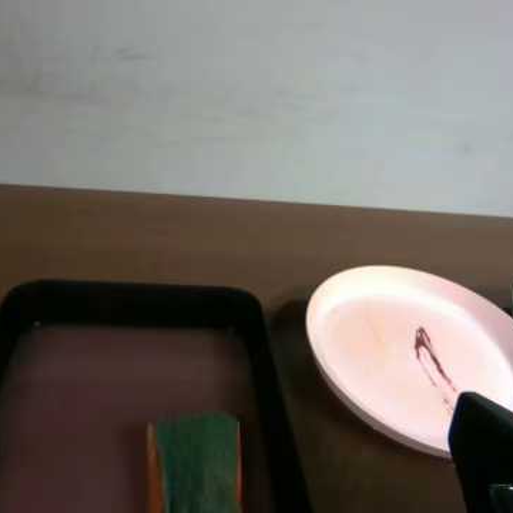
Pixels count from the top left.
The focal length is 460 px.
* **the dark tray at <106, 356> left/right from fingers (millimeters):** left: 90
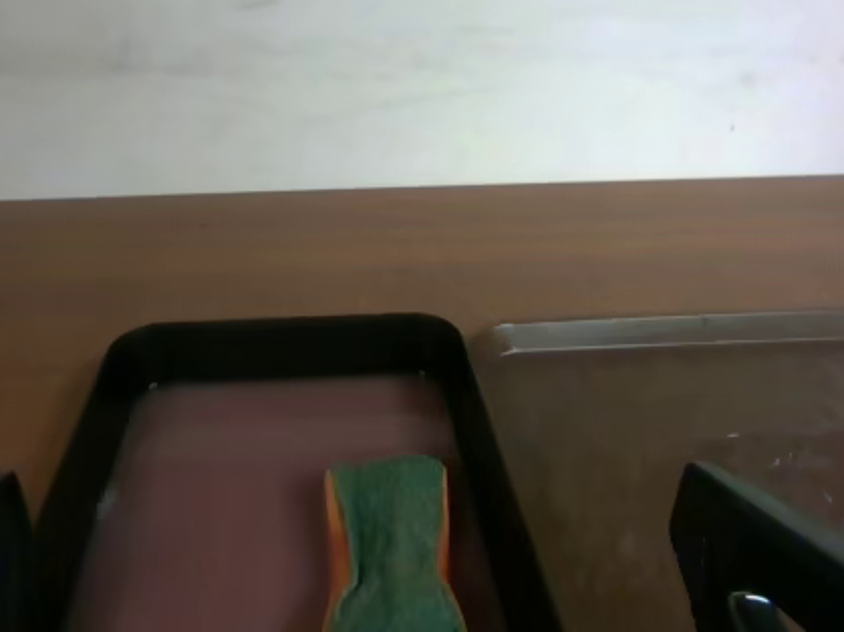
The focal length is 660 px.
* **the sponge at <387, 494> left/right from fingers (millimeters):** right: 13
